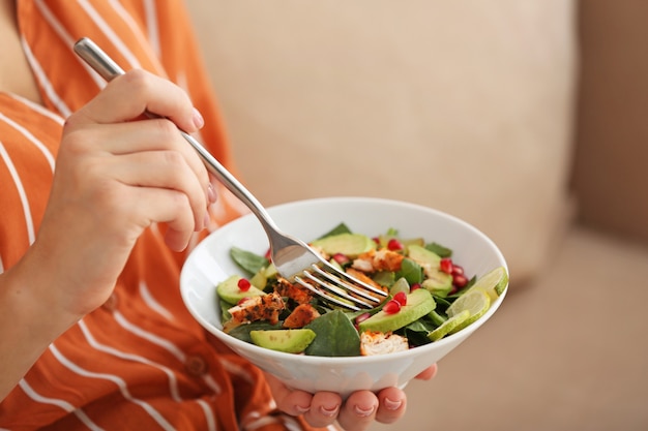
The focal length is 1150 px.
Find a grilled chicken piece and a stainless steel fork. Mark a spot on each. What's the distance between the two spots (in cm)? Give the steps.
Grilled chicken piece: at (258, 309), depth ~ 61.8 cm
Stainless steel fork: at (282, 245), depth ~ 64.6 cm
Difference in the image plane ~ 3.6 cm
Depth difference = 64.6 - 61.8 = 2.8 cm
Total distance = sqrt(difference in the image plane**2 + depth difference**2) = sqrt(3.6**2 + 2.8**2) = 4.6 cm
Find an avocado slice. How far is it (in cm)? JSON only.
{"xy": [403, 315], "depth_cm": 60.0}
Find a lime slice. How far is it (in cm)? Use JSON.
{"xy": [471, 306], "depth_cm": 61.4}
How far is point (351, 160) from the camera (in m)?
0.91
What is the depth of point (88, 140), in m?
0.56
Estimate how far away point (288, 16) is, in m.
0.88
